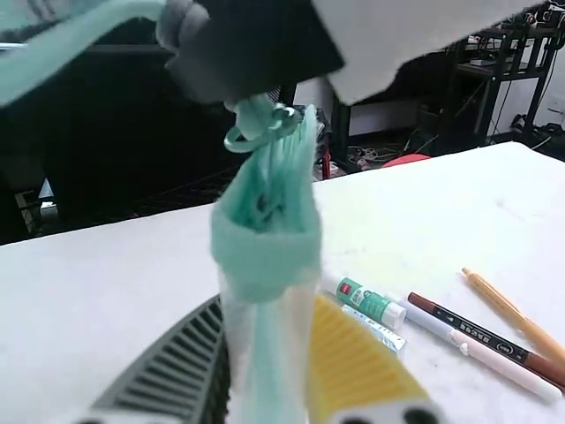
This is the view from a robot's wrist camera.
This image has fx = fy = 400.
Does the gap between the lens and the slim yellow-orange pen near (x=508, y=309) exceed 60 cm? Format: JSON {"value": false}
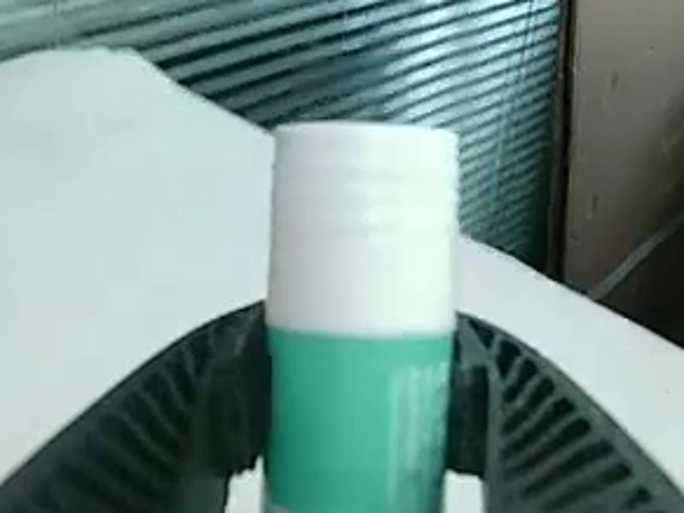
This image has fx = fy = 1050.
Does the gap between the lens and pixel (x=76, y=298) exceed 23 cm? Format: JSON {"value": true}
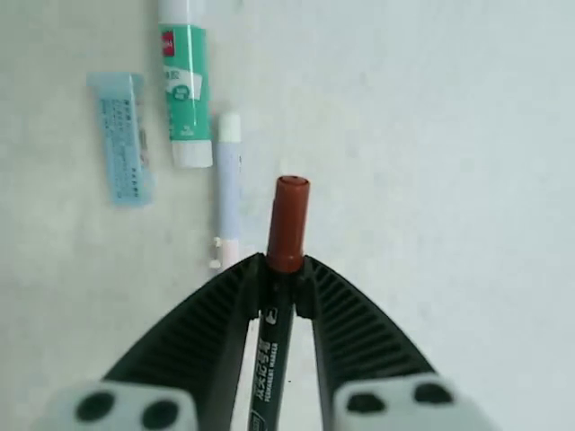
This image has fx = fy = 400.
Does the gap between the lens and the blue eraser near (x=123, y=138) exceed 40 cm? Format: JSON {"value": false}
